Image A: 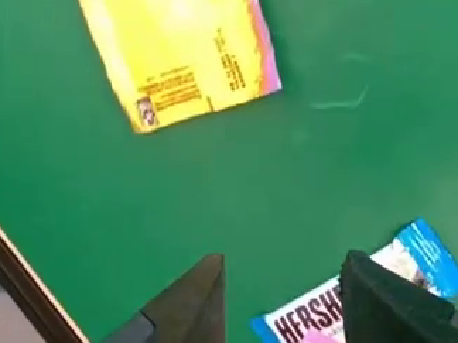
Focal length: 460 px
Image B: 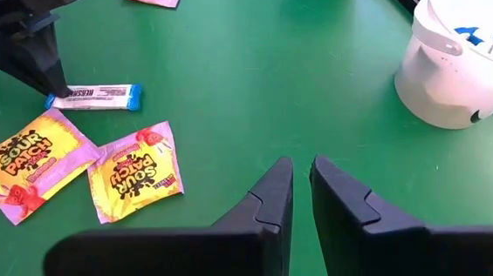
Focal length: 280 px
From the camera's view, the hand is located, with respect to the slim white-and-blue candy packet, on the right.
